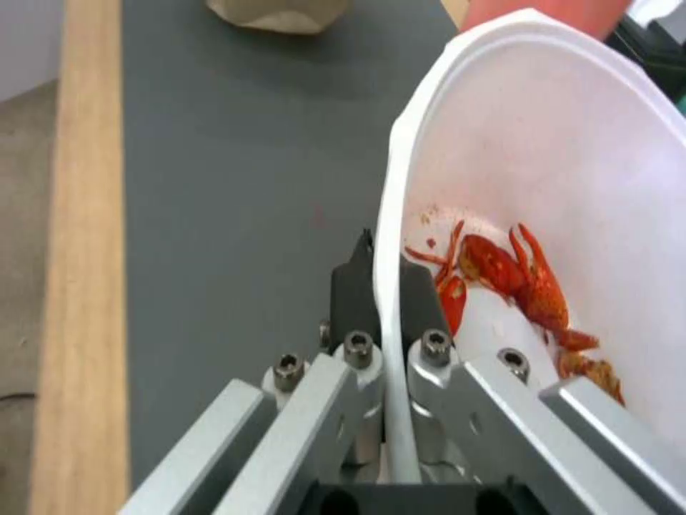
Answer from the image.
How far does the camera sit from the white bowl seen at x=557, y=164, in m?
Roughly 0.198 meters from the viewpoint.
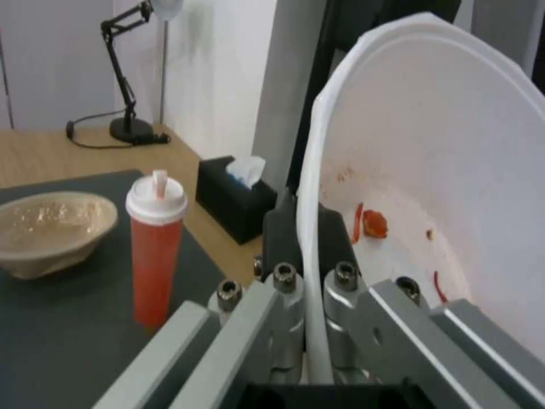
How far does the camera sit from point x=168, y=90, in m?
Roughly 1.128 meters from the viewpoint.
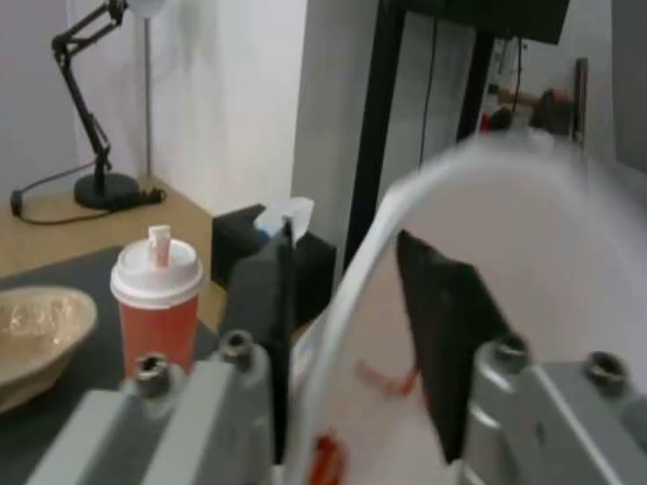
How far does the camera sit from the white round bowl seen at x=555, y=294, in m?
Roughly 0.195 meters from the viewpoint.
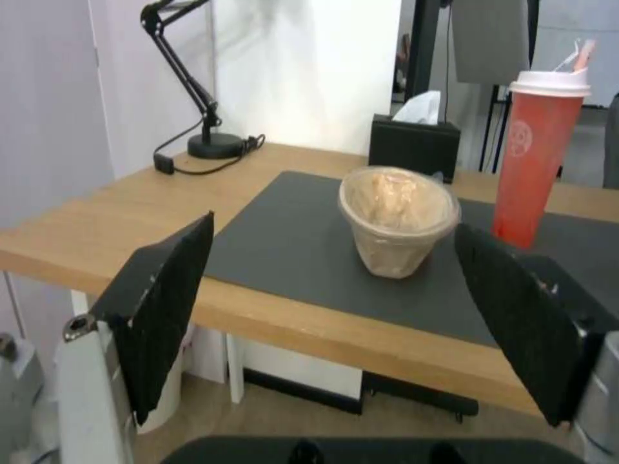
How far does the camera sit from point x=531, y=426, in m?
Roughly 1.201 meters from the viewpoint.
